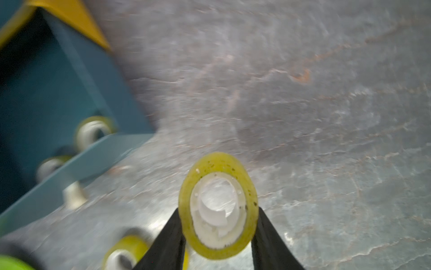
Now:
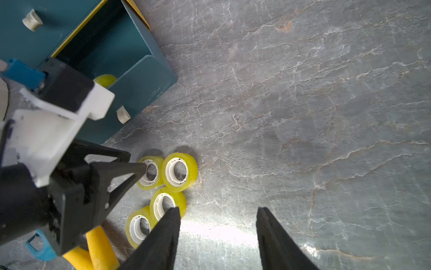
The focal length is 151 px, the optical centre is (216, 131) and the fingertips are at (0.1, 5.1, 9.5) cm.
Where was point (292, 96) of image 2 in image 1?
[308, 173]
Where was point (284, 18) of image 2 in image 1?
[301, 63]
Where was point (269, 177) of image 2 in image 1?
out of view
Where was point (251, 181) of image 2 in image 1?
out of view
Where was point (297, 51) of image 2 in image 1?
[316, 114]
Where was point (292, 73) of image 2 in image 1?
[309, 142]
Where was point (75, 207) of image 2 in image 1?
out of view
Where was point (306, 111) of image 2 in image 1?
[324, 194]
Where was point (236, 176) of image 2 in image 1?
[238, 268]
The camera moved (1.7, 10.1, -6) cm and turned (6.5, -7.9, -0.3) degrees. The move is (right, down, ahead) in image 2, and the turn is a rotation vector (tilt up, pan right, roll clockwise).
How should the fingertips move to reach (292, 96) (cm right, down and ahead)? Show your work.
In image 1: (308, 173)
Lens distortion: small
With the camera's turn undone = (308, 173) rotated by (-6.5, 7.9, 0.3) degrees = (344, 198)
Parallax in y = 198 - 96 = 102 px
Pixels from centre = 198 - 131 = 67 px
Depth = (focal length * move down - pixels from centre * move ahead) / parallax = (151 * 10.1 - 67 * (-6)) / 102 = (1525.1 - (-402)) / 102 = 1927.1 / 102 = 18.9 cm
Right of the camera ≈ 9.5 cm
Down from the camera ≈ -4.1 cm
Offset = (right, down, depth) - fingertips = (9.5, -4.1, 18.9) - (0.1, 5.1, 9.5) = (9.4, -9.2, 9.4) cm
Between the fingers? no
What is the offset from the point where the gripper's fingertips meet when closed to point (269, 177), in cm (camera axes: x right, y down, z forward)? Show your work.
In image 1: out of view, so can't triangulate
Depth ≈ 19.1 cm
Right of the camera ≈ 6.8 cm
Down from the camera ≈ 5.5 cm
Offset = (right, down, depth) - fingertips = (6.8, 5.5, 19.1) - (0.1, 5.1, 9.5) = (6.7, 0.4, 9.6) cm
Between the fingers? no
